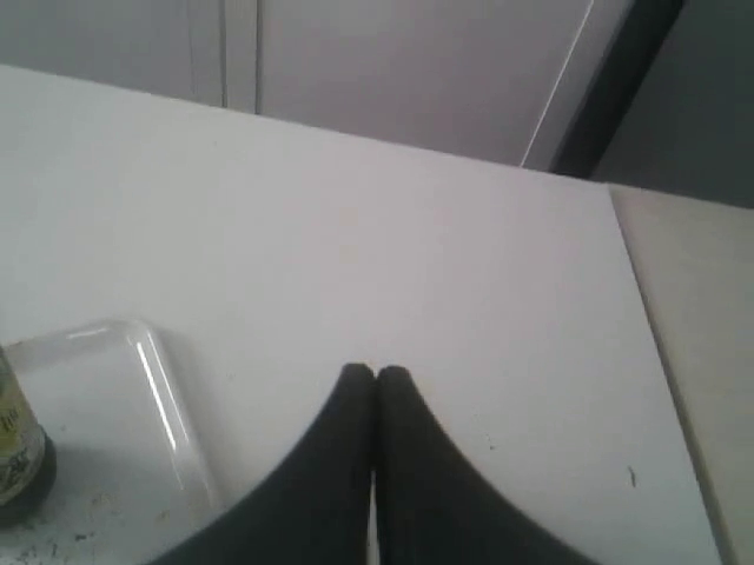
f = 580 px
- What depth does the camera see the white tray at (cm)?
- 36.4 cm
